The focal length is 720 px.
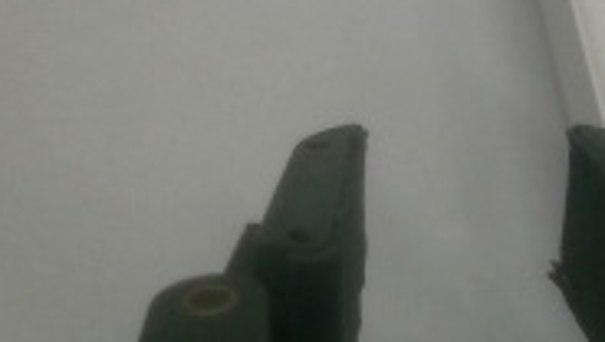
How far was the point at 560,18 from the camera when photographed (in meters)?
0.150

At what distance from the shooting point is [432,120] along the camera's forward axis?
168mm

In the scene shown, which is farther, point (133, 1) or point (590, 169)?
point (133, 1)

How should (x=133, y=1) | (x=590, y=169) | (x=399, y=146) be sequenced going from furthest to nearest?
(x=133, y=1), (x=399, y=146), (x=590, y=169)

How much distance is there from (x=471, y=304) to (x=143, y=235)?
7.7cm

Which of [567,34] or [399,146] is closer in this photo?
[567,34]

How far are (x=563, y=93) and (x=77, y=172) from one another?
0.382 feet

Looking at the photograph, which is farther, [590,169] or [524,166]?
[524,166]

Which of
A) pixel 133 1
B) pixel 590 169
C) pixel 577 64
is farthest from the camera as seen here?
pixel 133 1

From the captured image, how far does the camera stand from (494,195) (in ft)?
0.527

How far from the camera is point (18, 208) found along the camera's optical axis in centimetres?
18.1

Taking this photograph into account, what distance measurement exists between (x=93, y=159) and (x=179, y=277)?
0.120 ft

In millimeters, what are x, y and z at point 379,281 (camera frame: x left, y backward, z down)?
(-18, -161, 25)

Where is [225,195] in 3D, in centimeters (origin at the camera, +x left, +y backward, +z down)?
(1.7, -17.2, 0.6)

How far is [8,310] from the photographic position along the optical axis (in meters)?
0.174

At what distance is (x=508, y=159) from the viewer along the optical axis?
6.38 inches

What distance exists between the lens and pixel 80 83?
0.186m

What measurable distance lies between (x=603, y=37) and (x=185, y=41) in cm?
10.2

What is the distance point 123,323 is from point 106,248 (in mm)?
18

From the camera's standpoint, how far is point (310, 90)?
17.5cm

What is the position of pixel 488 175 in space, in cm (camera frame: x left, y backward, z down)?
(-4.3, -16.2, 0.1)

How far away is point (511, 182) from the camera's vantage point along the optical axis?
0.527 feet

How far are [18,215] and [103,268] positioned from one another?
0.025 meters
